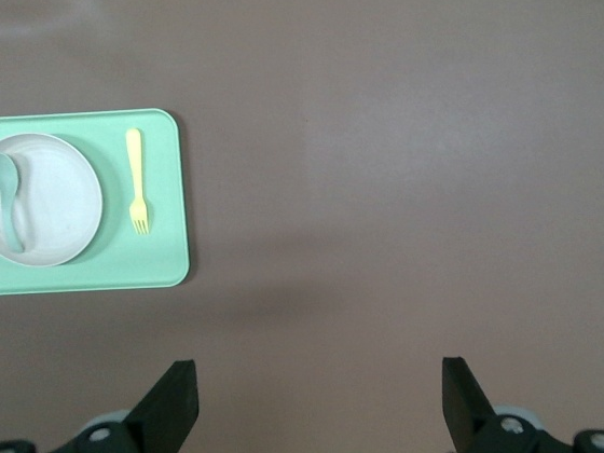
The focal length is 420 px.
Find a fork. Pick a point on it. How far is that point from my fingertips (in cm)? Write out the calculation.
Where the fingertips would meet: at (320, 365), depth ≈ 16.4 cm
Fork: at (137, 208), depth ≈ 62.3 cm
Forward = object depth - fingertip depth = 62.3 - 16.4 = 45.9 cm
Right of the fingertips ≈ -30.5 cm
Down from the fingertips ≈ -6.6 cm
Distance = sqrt(forward^2 + right^2 + down^2) = sqrt(45.9^2 + (-30.5)^2 + (-6.6)^2) = 55.5 cm
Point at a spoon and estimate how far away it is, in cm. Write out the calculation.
Position in the image: (8, 168)
Opposite edges: (7, 155), (13, 252)
Apparent span = sqrt((13 - 7)^2 + (252 - 155)^2) = 97 px
Physical span ≈ 14.6 cm
Depth = focal length * physical span / apparent span = 420 * 14.6 / 97 = 63.2 cm
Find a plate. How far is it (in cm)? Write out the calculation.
Position in the image: (58, 205)
Opposite edges: (51, 135), (51, 265)
Apparent span = 265 - 135 = 130 px
Physical span ≈ 19.7 cm
Depth = focal length * physical span / apparent span = 420 * 19.7 / 130 = 63.6 cm
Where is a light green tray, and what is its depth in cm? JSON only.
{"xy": [121, 259], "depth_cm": 63.4}
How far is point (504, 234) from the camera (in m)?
0.623
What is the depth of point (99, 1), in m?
0.606
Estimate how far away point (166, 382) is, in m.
0.130
